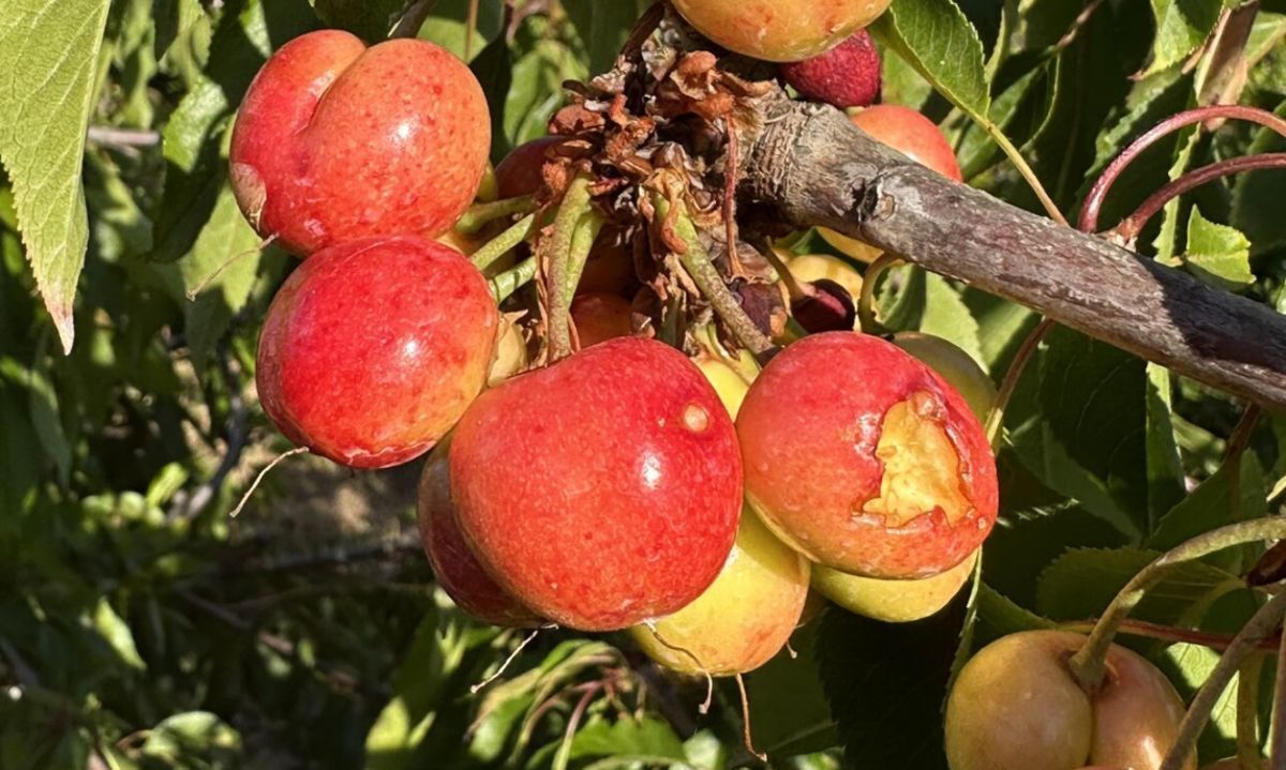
Estimate the pink and yellow cherry at (599,485)'s real width, not how big it looks in the image. [inches]
0.9 inches
